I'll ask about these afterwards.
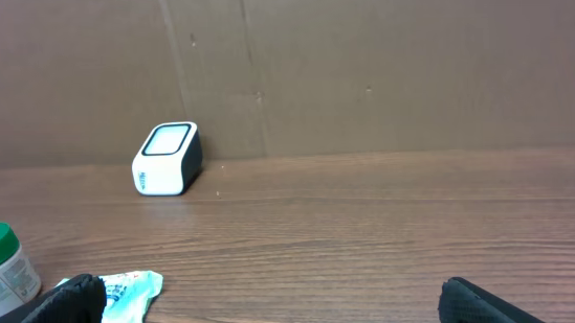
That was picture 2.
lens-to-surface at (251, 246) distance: 41 cm
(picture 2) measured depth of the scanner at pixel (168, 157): 55 cm
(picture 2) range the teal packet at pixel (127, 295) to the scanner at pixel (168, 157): 27 cm
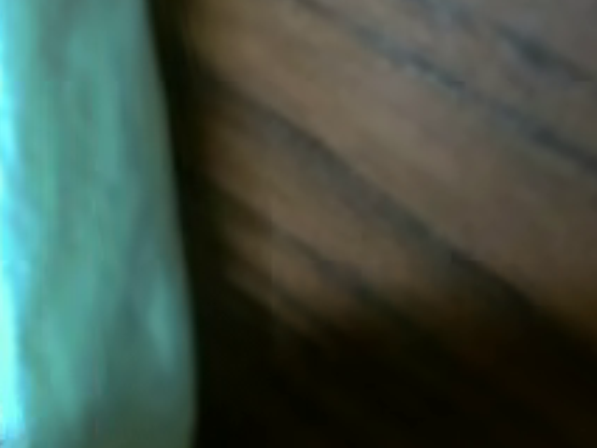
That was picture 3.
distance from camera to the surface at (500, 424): 8 cm
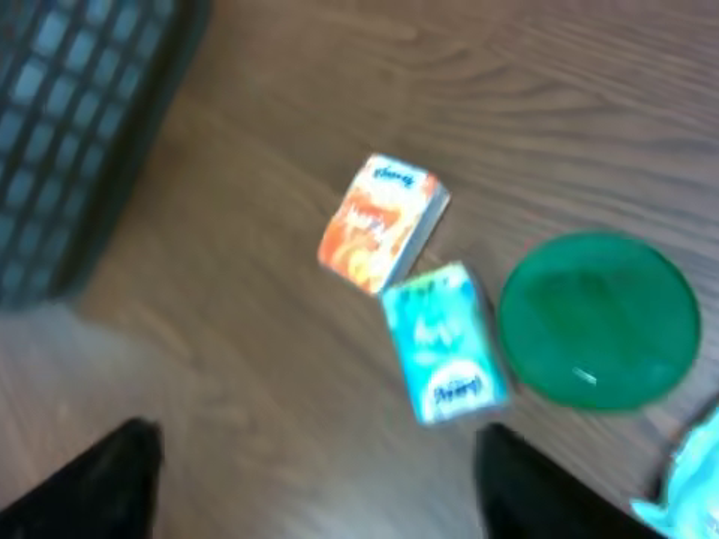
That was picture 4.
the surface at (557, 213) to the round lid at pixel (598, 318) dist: 11 cm
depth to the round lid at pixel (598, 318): 18 cm
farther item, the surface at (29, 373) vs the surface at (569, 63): the surface at (29, 373)
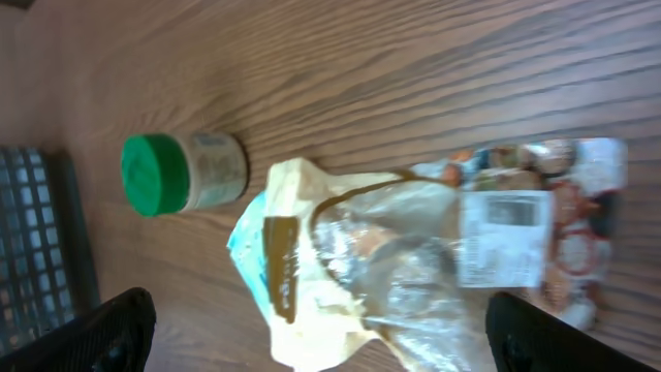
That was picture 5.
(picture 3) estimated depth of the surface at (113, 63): 7 cm
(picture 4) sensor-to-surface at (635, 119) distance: 26 cm
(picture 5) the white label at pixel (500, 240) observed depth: 18 cm
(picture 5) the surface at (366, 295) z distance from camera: 21 cm
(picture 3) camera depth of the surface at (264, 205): 8 cm
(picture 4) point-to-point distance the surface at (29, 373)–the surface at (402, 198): 41 cm
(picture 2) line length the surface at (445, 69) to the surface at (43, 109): 81 cm
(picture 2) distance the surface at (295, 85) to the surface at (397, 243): 33 cm
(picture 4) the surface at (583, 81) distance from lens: 28 cm
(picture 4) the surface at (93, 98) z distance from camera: 36 cm
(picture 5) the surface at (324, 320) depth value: 23 cm
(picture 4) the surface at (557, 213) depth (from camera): 27 cm
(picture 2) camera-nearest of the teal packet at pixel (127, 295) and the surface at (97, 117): the teal packet at pixel (127, 295)
